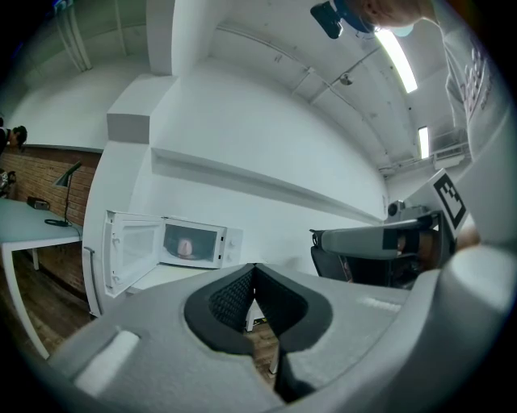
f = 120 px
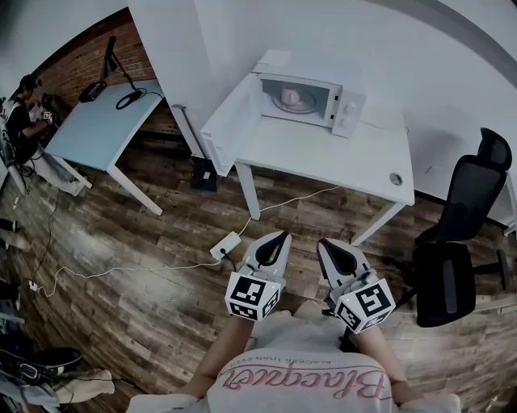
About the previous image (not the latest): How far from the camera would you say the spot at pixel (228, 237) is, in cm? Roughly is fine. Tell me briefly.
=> Roughly 65 cm from the viewpoint.
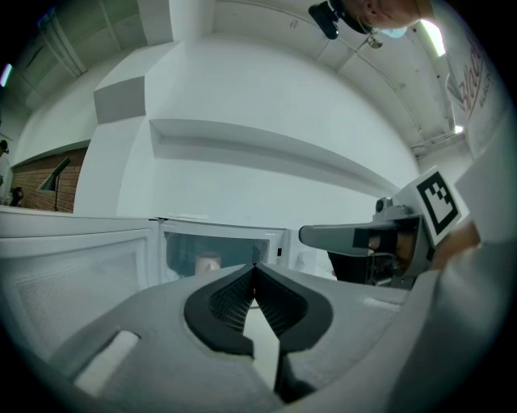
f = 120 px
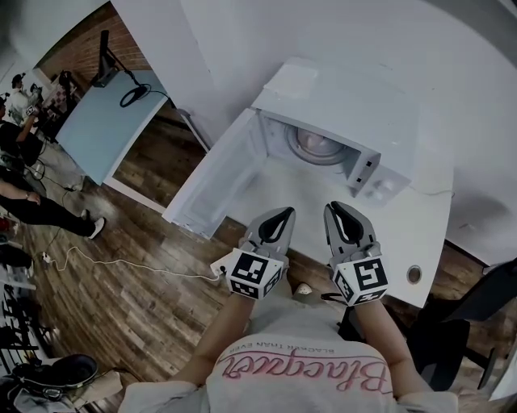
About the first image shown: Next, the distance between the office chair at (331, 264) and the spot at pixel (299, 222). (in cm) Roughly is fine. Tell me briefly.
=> About 55 cm, straight-line.
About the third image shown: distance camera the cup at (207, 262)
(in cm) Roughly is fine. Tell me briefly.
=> About 33 cm from the camera.
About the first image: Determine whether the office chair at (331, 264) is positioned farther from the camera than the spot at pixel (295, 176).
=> No
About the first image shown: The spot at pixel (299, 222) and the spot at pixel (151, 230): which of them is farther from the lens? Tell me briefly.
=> Farther: the spot at pixel (299, 222)
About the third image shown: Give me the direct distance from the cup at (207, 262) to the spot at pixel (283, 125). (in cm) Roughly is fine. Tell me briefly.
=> Around 74 cm.
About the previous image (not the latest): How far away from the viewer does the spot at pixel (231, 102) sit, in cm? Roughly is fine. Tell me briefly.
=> About 55 cm.
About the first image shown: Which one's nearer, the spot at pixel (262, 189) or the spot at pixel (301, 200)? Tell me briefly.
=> The spot at pixel (262, 189), I think.
